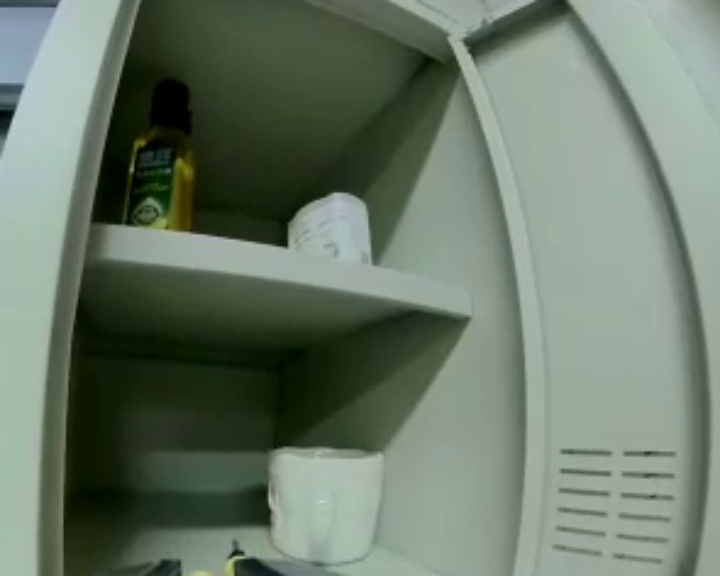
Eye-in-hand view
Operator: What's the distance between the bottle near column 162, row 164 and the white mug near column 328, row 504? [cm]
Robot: About 30.0 cm.
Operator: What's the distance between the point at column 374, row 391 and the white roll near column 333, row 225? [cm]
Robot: About 16.6 cm.
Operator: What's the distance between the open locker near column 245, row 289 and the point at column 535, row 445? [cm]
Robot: About 19.6 cm.
